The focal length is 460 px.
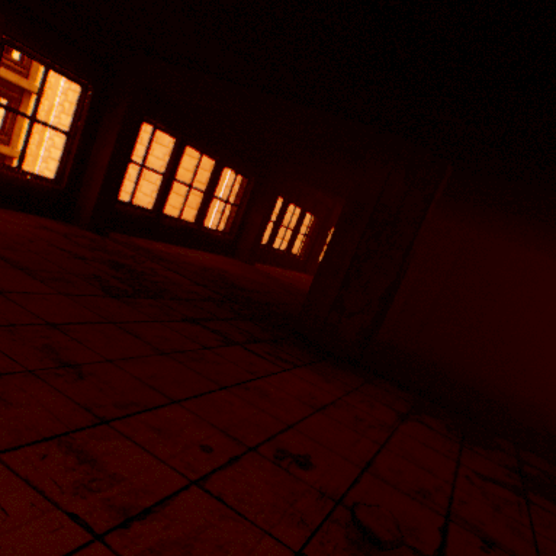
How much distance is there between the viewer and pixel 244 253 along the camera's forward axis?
12.0m

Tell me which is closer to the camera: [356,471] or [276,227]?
[356,471]

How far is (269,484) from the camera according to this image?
224cm

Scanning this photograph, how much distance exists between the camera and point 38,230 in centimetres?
606

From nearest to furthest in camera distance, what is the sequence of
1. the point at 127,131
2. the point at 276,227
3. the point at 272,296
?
the point at 127,131 < the point at 272,296 < the point at 276,227

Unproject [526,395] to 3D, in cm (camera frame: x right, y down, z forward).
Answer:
(501, 237, 886)

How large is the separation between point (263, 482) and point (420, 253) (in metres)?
8.65

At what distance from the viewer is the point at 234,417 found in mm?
2855

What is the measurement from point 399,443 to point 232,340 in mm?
1882

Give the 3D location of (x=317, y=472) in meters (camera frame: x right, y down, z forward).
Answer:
(0.23, 1.12, 2.54)

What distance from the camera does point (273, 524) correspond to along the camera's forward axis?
193cm

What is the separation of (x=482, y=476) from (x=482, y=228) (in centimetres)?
645

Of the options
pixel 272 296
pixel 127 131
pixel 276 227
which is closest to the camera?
pixel 127 131

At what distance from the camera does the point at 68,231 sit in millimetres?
6759

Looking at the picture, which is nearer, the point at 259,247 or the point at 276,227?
the point at 259,247

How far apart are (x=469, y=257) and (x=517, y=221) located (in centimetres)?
272

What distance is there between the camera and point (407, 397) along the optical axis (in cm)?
503

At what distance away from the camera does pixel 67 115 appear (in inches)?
2251

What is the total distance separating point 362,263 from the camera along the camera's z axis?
555cm

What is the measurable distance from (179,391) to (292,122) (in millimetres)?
4183

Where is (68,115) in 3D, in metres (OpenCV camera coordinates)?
(-23.73, -18.26, 57.11)

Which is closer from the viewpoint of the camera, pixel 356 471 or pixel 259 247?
pixel 356 471

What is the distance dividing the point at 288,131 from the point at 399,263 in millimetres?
2260
